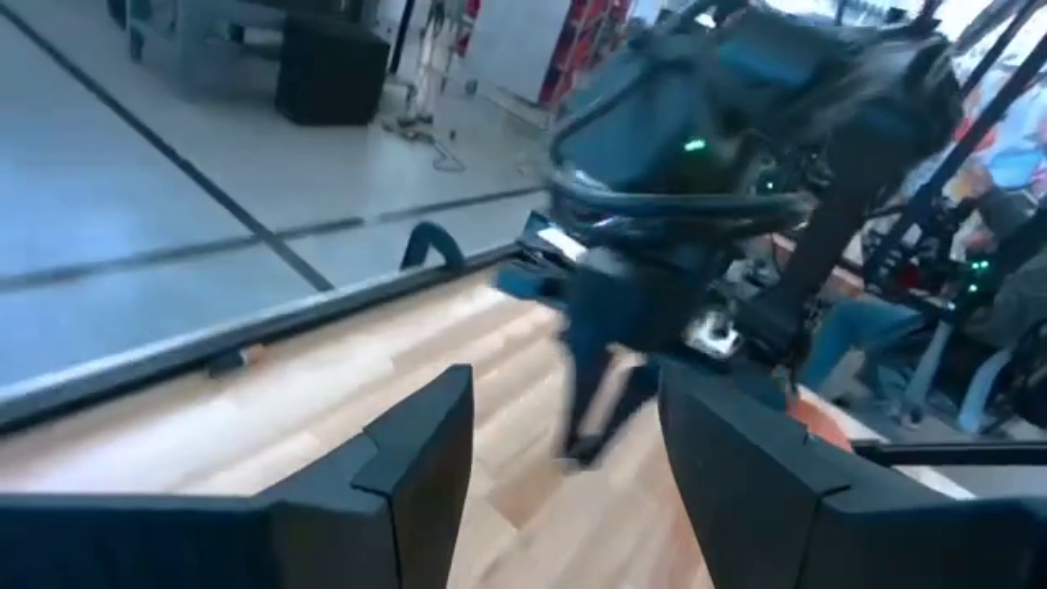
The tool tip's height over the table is 0.289 meters.
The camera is 0.354 meters above the table.
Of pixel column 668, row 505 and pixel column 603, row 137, pixel column 603, row 137 is higher.
